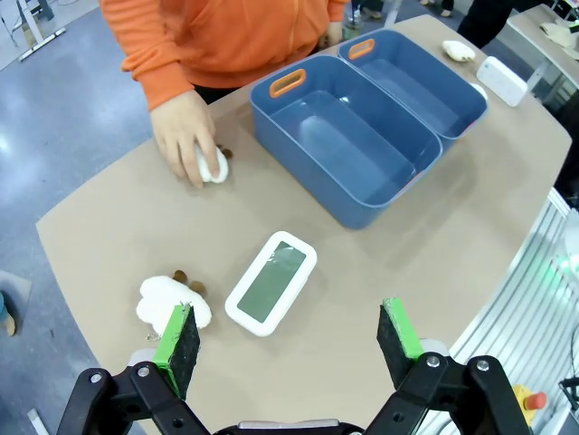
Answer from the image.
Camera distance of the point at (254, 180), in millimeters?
528
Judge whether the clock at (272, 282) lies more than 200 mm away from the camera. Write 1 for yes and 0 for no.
1
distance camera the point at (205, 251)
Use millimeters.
473
